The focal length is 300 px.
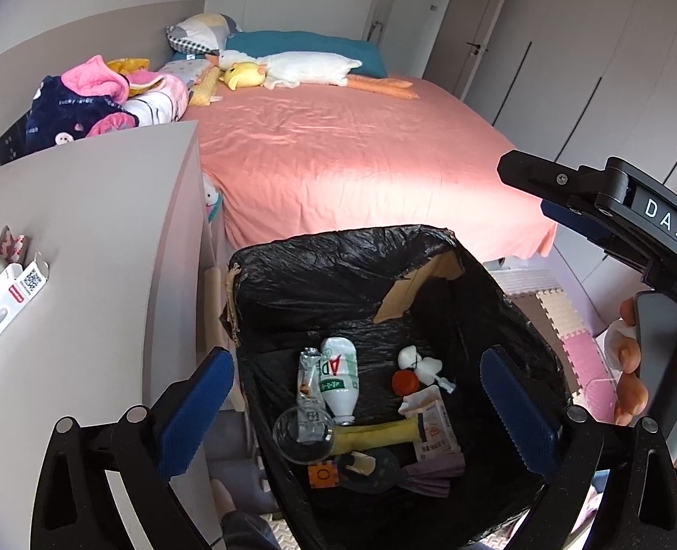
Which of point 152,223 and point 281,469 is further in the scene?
point 152,223

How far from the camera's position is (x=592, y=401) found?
0.986 meters

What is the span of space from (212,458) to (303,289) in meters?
0.663

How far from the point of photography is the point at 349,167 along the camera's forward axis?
883mm

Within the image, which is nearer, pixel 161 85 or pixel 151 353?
pixel 151 353

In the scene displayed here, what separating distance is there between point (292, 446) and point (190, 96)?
1.282 m

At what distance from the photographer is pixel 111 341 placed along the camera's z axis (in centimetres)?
16.0

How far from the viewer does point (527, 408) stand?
6.9 centimetres

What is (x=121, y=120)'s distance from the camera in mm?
400

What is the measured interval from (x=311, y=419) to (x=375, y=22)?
4556 mm

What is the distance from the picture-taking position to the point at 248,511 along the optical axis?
61.2 centimetres

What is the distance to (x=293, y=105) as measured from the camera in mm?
1131

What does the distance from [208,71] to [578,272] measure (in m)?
2.542

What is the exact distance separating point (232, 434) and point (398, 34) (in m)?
4.599

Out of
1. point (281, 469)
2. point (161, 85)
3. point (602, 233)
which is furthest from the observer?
point (161, 85)

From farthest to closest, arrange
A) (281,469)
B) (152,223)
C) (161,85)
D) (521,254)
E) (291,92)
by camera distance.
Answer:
(521,254) → (291,92) → (161,85) → (152,223) → (281,469)

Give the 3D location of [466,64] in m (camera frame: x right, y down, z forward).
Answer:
(1.121, -1.923, 2.059)

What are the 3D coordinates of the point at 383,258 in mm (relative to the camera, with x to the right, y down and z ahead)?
(63, -24, 417)

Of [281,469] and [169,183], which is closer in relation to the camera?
[281,469]

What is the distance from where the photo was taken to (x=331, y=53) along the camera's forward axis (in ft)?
4.349

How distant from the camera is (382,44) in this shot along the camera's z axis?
10.627ft

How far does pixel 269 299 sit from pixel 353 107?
45.38 inches

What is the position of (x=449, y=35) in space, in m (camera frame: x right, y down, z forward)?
(1.072, -2.420, 2.166)
